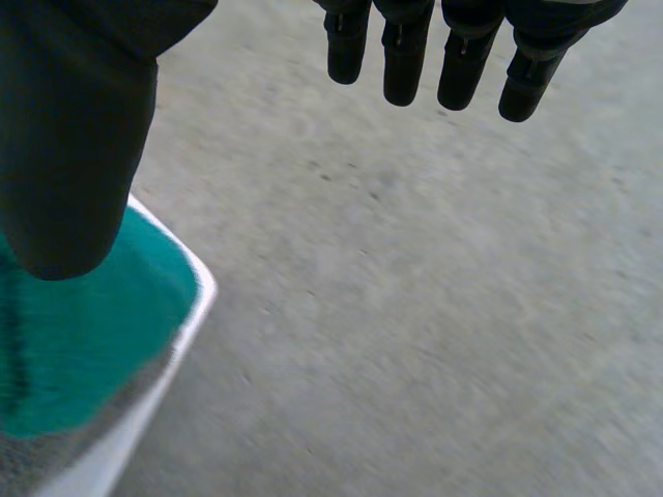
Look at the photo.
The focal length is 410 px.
How far away does the grey floor at pixel [435, 310] sit from the point where this was shot?
624 mm
Which one is farther, camera-wise: point [559, 411] or point [262, 105]?
point [559, 411]
Is point [222, 366] less than 1000 mm out from the lens? Yes or no?
yes
Which one is more distant from the lens: point [395, 436] or point [618, 69]?
point [395, 436]
distance from camera to point [239, 311]?
606 mm
How far is point [395, 436] located from point [559, 411]?
284 mm
